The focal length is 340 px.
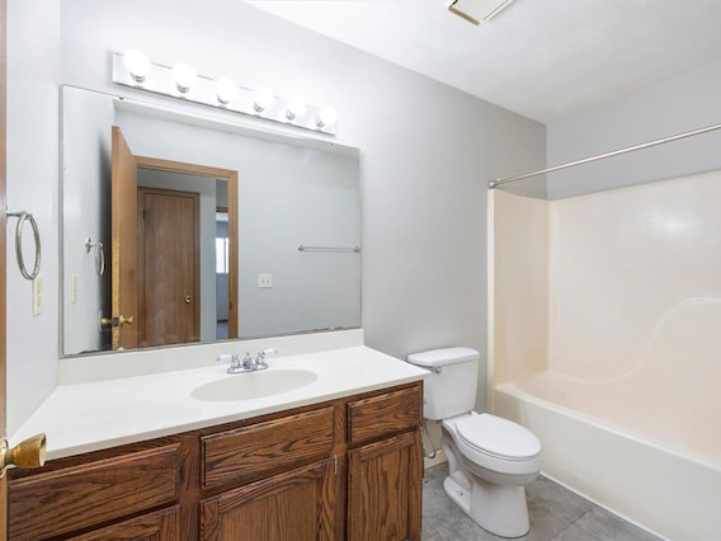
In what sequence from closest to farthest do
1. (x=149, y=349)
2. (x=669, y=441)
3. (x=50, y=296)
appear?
(x=50, y=296) → (x=149, y=349) → (x=669, y=441)

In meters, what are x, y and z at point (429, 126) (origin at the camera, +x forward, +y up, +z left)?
(2.11, 0.91, -0.44)

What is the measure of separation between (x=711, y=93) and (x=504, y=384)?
7.20ft

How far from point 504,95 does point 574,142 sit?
0.77 meters

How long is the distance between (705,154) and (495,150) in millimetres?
1204

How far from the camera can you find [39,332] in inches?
41.7

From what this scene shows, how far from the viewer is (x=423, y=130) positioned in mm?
2085

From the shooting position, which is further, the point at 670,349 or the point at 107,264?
the point at 670,349

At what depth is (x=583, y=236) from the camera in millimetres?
2511

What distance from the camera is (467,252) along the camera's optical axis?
89.4 inches

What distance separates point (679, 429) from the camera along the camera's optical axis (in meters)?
1.96

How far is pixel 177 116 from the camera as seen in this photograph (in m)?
1.42

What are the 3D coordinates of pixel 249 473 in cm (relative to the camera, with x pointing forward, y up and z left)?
(103, -61, 34)

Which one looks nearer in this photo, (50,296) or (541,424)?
(50,296)

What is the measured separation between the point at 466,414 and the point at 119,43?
244cm

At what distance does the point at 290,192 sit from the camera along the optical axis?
5.54 feet

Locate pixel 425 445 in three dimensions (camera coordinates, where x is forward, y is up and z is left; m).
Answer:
(2.10, -1.09, -0.41)

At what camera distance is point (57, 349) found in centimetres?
121

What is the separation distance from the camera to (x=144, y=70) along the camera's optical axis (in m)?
1.34

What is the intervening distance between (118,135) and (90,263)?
0.51 metres

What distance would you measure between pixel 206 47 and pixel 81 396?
1.45 m

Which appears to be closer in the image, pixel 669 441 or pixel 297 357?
pixel 297 357

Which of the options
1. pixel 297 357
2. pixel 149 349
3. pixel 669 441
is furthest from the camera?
pixel 669 441
